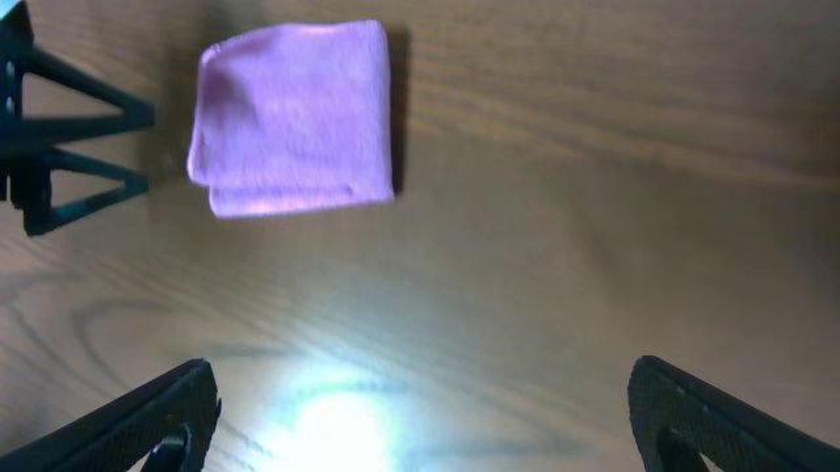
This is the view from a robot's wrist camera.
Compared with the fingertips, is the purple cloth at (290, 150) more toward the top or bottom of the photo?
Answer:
The purple cloth at (290, 150) is nearer the top of the photo than the fingertips.
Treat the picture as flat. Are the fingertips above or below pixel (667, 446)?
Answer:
The fingertips appear above pixel (667, 446) in the picture.
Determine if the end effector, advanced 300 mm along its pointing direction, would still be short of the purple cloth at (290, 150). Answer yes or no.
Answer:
no
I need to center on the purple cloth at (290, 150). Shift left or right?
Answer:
Going by the photo, left.
